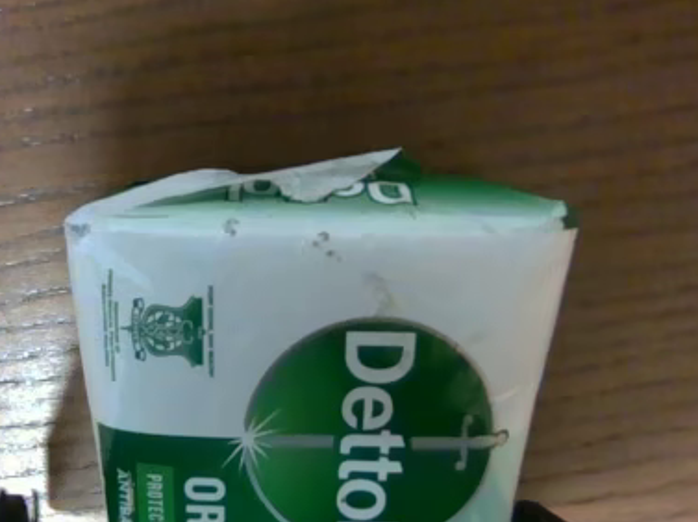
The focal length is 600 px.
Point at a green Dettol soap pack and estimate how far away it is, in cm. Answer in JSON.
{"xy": [319, 300], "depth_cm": 6.0}
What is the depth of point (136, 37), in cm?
8.0
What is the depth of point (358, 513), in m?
0.068
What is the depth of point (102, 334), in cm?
6.4
